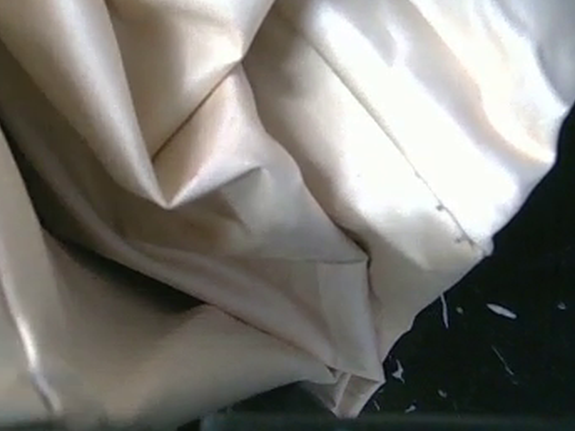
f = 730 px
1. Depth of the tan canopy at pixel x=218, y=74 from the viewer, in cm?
That's 7.5 cm.
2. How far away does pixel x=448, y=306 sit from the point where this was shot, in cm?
Its depth is about 11.8 cm.
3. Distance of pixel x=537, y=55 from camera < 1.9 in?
No.
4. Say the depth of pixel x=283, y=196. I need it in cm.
That's 8.1 cm.
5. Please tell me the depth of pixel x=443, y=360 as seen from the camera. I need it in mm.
123 mm from the camera.
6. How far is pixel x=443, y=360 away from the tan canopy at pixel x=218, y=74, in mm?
70 mm or so.
